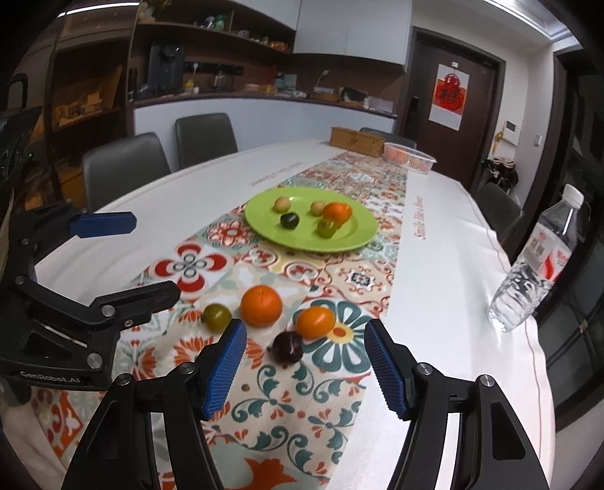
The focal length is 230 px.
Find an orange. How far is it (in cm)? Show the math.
Pixel: (261, 307)
Opposite edges: (240, 306), (282, 306)
Span in pixels = 282 - 240 = 42 px
Actual span ≈ 3.9 cm
Depth = focal length · actual span / span in pixels = 230 · 3.9 / 42 = 21.4 cm
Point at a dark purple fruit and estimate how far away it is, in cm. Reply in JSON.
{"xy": [286, 349], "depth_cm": 17.8}
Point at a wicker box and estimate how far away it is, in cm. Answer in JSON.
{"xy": [344, 138], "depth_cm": 97.8}
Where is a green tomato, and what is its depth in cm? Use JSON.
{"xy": [217, 315], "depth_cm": 19.1}
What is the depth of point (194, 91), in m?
1.133
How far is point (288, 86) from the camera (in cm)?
191.9
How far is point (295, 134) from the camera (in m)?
1.940
